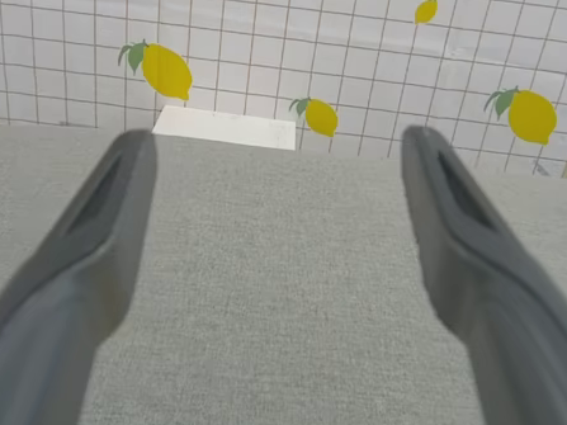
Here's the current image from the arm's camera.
**How long would a straight line from point (260, 388) to point (533, 388) be, in centimetres?**
Roughly 23.1 cm in a straight line.

**How far into the scene is point (533, 388), counting from the camera, in centimetres?**
It's 6.8 cm away.

**How far is point (435, 19) from where the picture was taken, in centimetres?**
I'd say 88.8 cm.

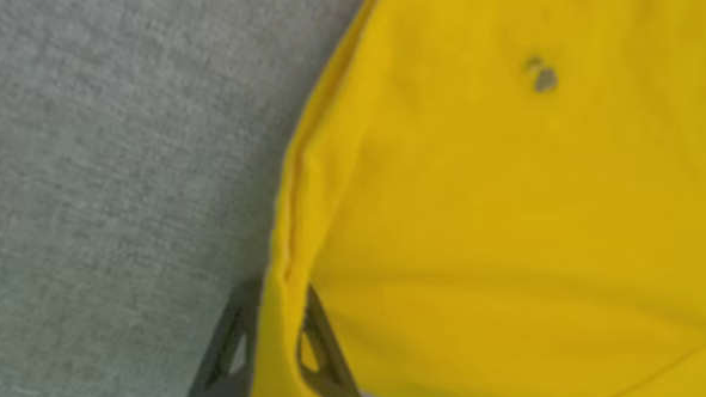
**How long would a straight line from point (327, 164) to point (421, 349) be, in centimetres?**
Roughly 4.2 cm in a straight line.

**How far into the scene is point (327, 164), counting from the camera, in centimetres?**
It's 9.9 cm away.

**How far is point (559, 169) from where the picture was taken, in centimetres?**
I'd say 11.8 cm.

